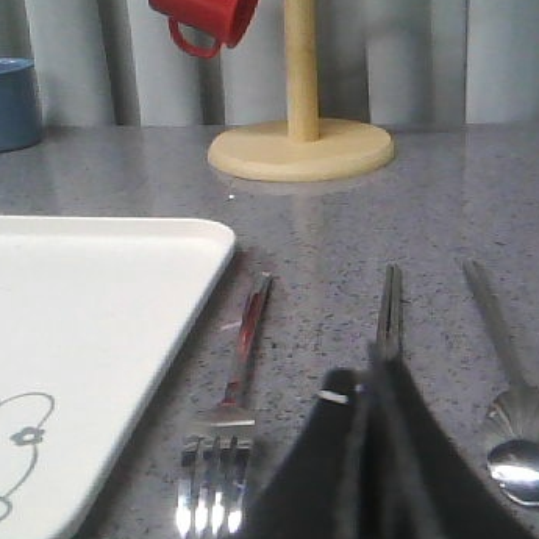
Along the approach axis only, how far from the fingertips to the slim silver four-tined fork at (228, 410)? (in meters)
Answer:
0.150m
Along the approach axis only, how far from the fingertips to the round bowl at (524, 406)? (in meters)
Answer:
0.144m
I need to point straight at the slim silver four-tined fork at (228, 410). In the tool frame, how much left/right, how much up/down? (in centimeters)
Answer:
5.3cm to the left; 10.2cm down
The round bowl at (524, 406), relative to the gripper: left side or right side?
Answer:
right
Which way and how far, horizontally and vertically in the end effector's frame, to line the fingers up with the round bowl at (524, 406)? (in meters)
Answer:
0.058m to the right; 0.095m down
